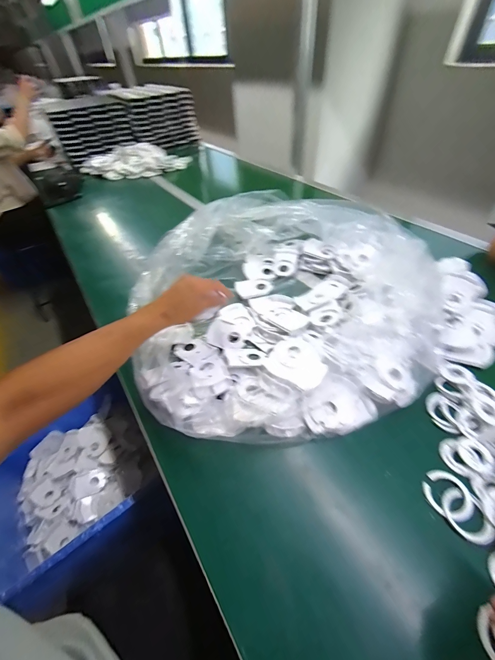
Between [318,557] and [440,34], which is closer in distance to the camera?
[318,557]

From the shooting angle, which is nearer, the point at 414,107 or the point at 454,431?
the point at 454,431

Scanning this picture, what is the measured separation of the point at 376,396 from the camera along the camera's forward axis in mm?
405

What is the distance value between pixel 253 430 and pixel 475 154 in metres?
2.006

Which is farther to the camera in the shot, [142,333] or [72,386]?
[142,333]

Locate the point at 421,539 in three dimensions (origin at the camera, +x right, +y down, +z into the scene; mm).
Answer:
(204, 245, 320)

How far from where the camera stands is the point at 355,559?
12.45 inches

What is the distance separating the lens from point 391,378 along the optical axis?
1.351 ft

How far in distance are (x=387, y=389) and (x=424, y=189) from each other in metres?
1.885

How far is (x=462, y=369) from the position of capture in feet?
1.482

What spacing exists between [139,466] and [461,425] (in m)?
0.751

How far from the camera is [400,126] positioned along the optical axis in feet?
5.200

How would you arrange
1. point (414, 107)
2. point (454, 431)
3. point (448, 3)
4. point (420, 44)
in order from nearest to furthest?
point (454, 431) → point (448, 3) → point (420, 44) → point (414, 107)

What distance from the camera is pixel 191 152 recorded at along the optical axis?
1.741 metres

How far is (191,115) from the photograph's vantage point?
1.599m

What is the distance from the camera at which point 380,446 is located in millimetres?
392

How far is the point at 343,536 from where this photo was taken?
33.4 cm

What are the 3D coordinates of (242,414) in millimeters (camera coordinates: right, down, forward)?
(-7, 119, 385)

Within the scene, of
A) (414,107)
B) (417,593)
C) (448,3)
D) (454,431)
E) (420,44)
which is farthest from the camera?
(414,107)

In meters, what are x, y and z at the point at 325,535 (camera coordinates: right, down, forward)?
(0.098, 0.256, 0.340)

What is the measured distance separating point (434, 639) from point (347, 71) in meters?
1.964

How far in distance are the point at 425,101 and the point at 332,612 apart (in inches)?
82.10

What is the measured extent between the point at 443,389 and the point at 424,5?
1753 mm
